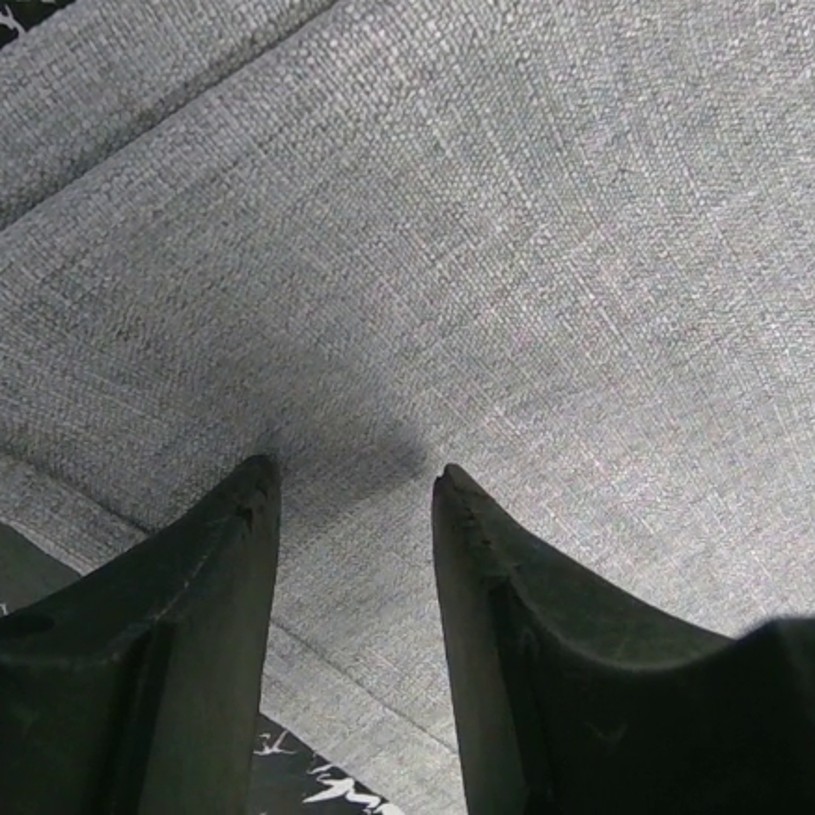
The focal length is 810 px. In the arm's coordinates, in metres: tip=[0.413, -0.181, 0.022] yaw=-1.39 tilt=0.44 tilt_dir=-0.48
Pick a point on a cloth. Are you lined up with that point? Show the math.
Cloth: pixel (655, 222)
Going straight down, the gripper lands at: (346, 460)
Gap right in the picture ~ 0.056 m
Gap up in the picture ~ 0.042 m
Picture right, in the arm's axes = (cos(yaw), sin(yaw)) = (cos(-1.39), sin(-1.39)) = (0.180, -0.984)
Picture up, in the arm's axes = (-sin(yaw), cos(yaw)) = (0.984, 0.180)
Move = gap right * picture right + gap up * picture up = 0.056 * (0.180, -0.984) + 0.042 * (0.984, 0.180) = (0.051, -0.048) m
New position = tip + move = (0.413, -0.181) + (0.051, -0.048) = (0.464, -0.229) m
Length of the move = sqrt(0.051**2 + (-0.048)**2) = 0.070 m
Lined up (within 0.02 m)? 0.070 >= 0.02, so no
